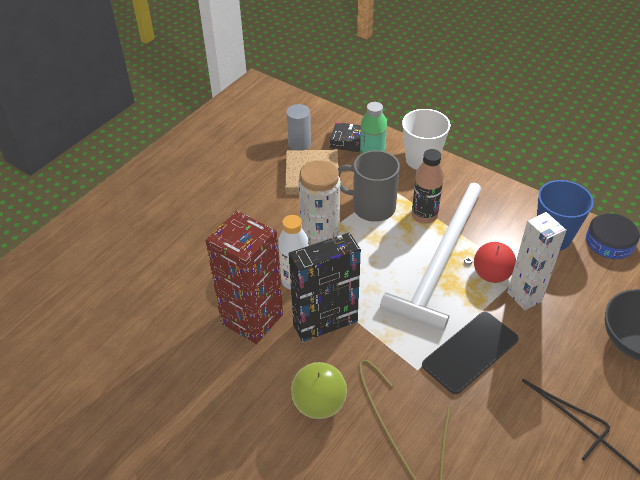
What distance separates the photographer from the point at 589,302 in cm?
122.9

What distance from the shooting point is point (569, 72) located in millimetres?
3166

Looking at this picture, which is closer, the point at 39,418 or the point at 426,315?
the point at 39,418

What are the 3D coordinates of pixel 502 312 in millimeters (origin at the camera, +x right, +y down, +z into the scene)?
(300, 119, 1217)

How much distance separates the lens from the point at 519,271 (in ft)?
3.895

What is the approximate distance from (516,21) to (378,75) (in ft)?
2.568

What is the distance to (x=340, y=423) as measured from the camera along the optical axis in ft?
3.559

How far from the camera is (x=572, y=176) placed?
2.727m

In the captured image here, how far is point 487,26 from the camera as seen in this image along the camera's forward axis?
11.209 ft

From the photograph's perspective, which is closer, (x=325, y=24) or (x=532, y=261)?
(x=532, y=261)

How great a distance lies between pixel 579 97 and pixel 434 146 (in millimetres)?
1904

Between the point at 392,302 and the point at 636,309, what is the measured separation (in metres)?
0.392

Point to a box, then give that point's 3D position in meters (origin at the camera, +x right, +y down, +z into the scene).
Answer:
(346, 137), at (0.053, -0.205, 1.483)

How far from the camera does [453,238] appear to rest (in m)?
1.298

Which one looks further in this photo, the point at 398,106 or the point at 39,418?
the point at 398,106

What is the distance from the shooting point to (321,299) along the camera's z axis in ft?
3.679

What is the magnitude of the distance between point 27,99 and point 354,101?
4.115ft

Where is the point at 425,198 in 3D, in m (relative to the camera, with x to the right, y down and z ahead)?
(0.186, -0.073, 1.308)
